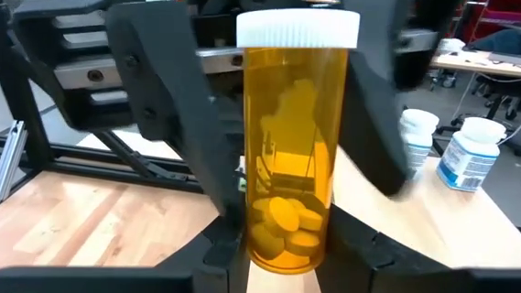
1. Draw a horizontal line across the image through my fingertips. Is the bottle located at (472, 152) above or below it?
Above.
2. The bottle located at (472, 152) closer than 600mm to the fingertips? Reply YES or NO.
YES.
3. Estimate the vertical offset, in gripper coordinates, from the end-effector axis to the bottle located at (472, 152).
Down by 61mm.
